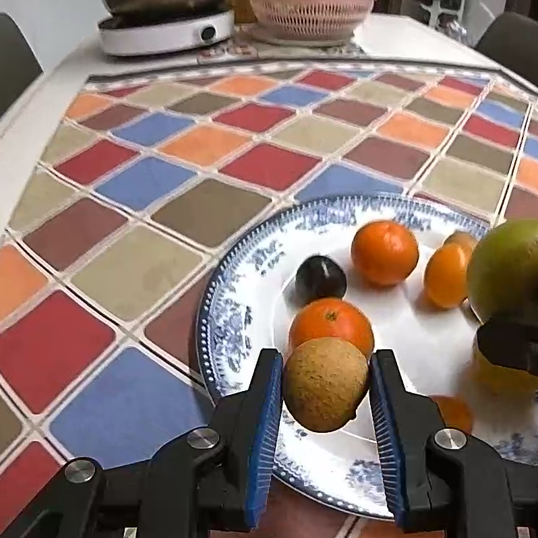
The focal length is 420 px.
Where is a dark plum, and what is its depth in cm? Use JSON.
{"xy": [322, 277], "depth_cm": 22.4}
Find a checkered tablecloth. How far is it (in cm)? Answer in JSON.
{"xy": [169, 176], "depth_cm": 32.7}
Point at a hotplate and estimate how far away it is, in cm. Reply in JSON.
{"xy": [166, 14], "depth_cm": 55.5}
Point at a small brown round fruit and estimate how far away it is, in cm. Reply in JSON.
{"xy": [325, 383], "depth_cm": 10.3}
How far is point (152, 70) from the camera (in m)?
0.537
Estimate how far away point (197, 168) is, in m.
0.338
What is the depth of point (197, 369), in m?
0.200
